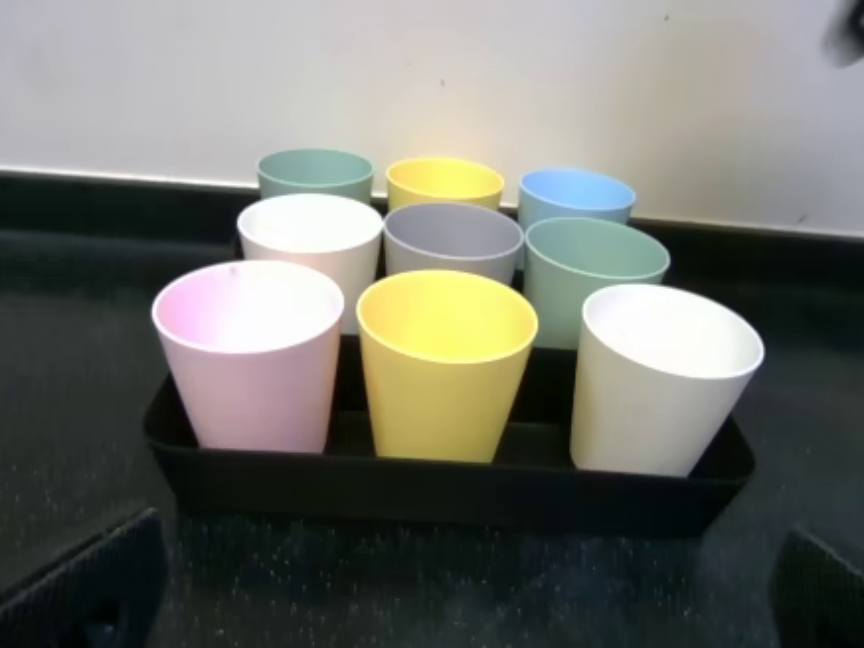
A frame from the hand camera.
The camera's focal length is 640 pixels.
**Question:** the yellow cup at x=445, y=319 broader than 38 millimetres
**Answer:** yes

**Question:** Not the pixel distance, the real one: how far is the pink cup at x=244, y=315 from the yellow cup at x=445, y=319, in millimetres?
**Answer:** 98

